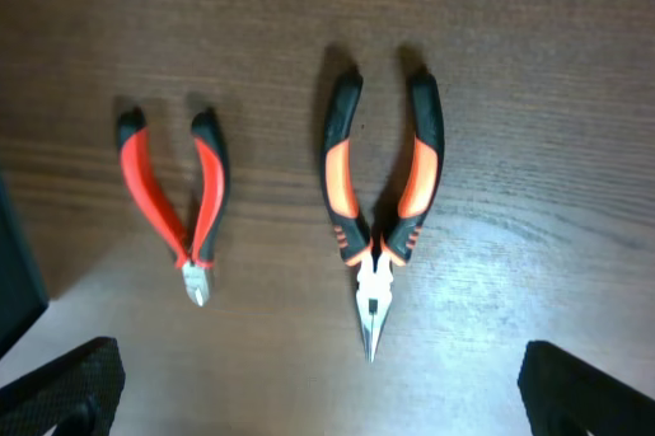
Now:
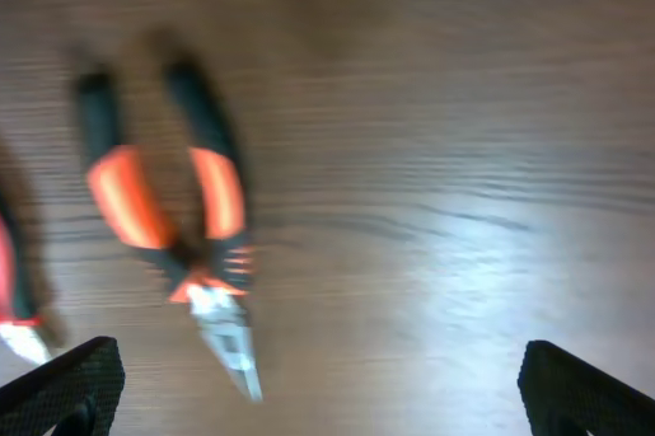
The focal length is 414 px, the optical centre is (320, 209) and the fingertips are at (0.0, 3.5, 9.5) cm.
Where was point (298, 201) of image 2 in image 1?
[466, 197]
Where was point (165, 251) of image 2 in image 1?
[357, 221]
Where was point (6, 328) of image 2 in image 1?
[189, 267]
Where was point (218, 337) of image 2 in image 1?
[367, 299]
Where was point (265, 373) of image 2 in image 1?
[383, 337]
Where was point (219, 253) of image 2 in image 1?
[398, 229]
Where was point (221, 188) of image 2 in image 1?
[423, 177]
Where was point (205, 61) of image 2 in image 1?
[435, 77]
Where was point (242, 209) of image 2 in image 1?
[429, 196]
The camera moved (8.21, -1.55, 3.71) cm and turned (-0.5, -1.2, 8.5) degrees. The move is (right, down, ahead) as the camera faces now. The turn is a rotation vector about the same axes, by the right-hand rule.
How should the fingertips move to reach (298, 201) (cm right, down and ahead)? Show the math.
Same point in image 1: (466, 197)
Lens distortion: small
Corrected for the turn = (466, 197) rotated by (0.5, 1.2, -8.5) degrees = (472, 171)
Parallax in x = 472 - 298 = 174 px
Pixels from centre = 472 - 320 = 152 px
Depth = (focal length · move right - pixels from centre · move ahead) / parallax = (414 · 8.21 - 152 · 3.71) / 174 = (3398.94 - 563.92) / 174 = 2835.02 / 174 = 16.3 cm
Right of the camera = (x - centre x) · depth / focal length = (298 - 320) · 16.3 / 414 = -0.9 cm
Down from the camera = (y - centre y) · depth / focal length = (201 - 209) · 16.3 / 414 = -0.3 cm
Offset = (right, down, depth) - fingertips = (-0.9, -0.3, 16.3) - (0.0, 3.5, 9.5) = (-0.9, -3.8, 6.8) cm
Would closing now pinch that exact spot? no
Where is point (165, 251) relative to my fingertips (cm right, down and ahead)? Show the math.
Same point in image 1: (357, 221)
Lens distortion: small
Corrected for the turn = (357, 221) rotated by (0.5, 1.2, -8.5) degrees = (367, 211)
Parallax in x = 367 - 165 = 202 px
Pixels from centre = 367 - 320 = 47 px
Depth = (focal length · move right - pixels from centre · move ahead) / parallax = (414 · 8.21 - 47 · 3.71) / 202 = (3398.94 - 174.37) / 202 = 3224.57 / 202 = 16.0 cm
Right of the camera = (x - centre x) · depth / focal length = (165 - 320) · 16.0 / 414 = -6.0 cm
Down from the camera = (y - centre y) · depth / focal length = (251 - 209) · 16.0 / 414 = 1.6 cm
Offset = (right, down, depth) - fingertips = (-6.0, 1.6, 16.0) - (0.0, 3.5, 9.5) = (-6.0, -1.9, 6.5) cm
Would closing now pinch that exact spot? no
